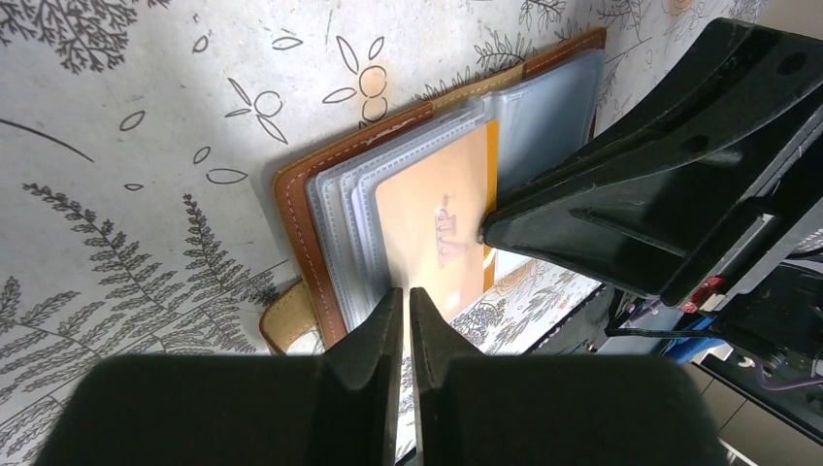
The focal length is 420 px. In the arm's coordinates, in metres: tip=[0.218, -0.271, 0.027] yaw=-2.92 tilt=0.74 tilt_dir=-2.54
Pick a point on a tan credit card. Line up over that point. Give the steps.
Tan credit card: pixel (436, 198)
Where the gripper would land: (379, 267)
Gap right in the image ~ 0.016 m
Gap up in the image ~ 0.030 m
Image right, in the arm's axes = (cos(yaw), sin(yaw)) = (cos(-2.92), sin(-2.92)) = (-0.976, -0.220)
Image up, in the arm's axes = (-sin(yaw), cos(yaw)) = (0.220, -0.976)
Move = gap right * image right + gap up * image up = 0.016 * (-0.976, -0.220) + 0.030 * (0.220, -0.976) = (-0.009, -0.033) m
New position = tip + move = (0.218, -0.271) + (-0.009, -0.033) = (0.209, -0.304) m
Distance to move = sqrt((-0.009)**2 + (-0.033)**2) = 0.034 m
Lined up already (within 0.02 m)? 0.034 >= 0.02, so no
